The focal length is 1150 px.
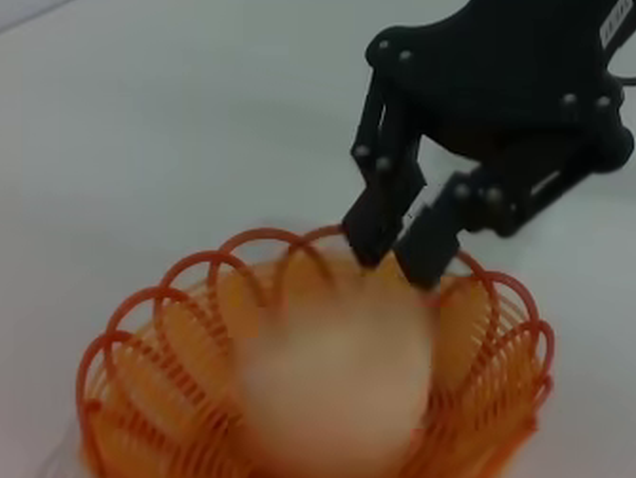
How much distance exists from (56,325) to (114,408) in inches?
4.40

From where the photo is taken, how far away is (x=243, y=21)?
30.71 inches

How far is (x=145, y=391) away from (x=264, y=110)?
31.4 cm

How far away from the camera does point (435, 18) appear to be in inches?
33.14

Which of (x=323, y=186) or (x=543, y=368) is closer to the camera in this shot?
(x=543, y=368)

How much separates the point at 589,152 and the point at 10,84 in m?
0.39

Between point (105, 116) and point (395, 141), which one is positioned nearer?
point (395, 141)

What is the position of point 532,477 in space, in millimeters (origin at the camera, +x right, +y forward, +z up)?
(74, 406, -82)

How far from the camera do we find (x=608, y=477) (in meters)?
0.41

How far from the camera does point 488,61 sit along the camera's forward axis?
0.36m

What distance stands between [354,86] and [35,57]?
190 millimetres

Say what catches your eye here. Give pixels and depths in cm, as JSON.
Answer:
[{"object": "basket", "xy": [131, 412], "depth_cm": 35.4}, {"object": "pastry", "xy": [335, 389], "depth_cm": 35.8}]

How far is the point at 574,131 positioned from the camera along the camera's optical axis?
1.123 feet

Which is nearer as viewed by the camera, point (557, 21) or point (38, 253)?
point (557, 21)

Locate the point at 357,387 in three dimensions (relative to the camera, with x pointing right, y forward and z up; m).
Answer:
(0.012, 0.359, -0.046)

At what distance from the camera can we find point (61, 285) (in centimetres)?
47.3

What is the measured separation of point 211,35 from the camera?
0.75m

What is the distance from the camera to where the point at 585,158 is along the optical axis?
0.35 meters
